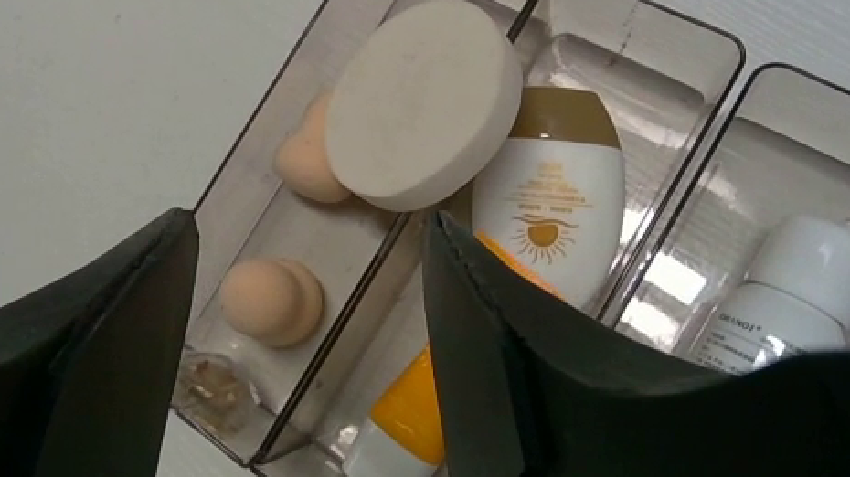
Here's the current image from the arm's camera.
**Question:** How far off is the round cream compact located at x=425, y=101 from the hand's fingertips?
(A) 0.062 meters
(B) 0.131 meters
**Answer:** (B)

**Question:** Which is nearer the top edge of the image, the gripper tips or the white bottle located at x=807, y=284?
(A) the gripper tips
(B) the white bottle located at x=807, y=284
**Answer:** (A)

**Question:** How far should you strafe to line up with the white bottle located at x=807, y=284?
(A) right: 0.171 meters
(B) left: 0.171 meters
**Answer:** (A)

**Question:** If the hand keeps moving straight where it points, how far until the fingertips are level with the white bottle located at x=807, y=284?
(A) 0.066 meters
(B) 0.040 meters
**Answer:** (B)

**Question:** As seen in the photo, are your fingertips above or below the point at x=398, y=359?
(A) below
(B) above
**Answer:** (B)

